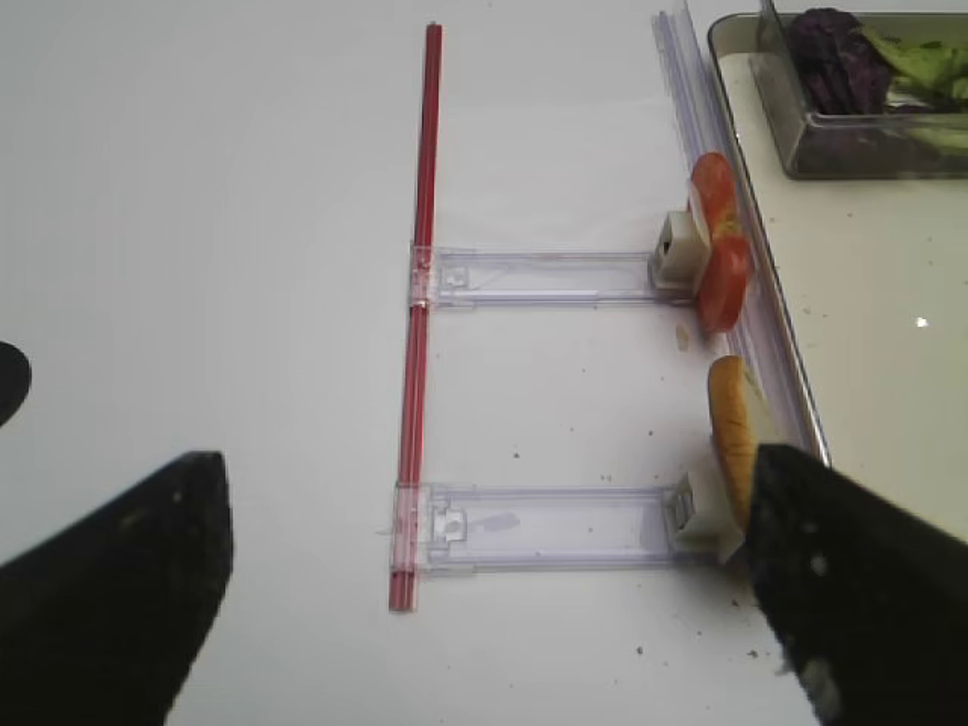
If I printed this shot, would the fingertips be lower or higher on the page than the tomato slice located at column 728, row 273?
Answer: Lower.
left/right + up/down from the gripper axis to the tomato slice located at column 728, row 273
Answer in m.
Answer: Right: 0.113 m, then down: 0.031 m.
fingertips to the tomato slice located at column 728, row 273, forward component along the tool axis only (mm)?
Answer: 225 mm.
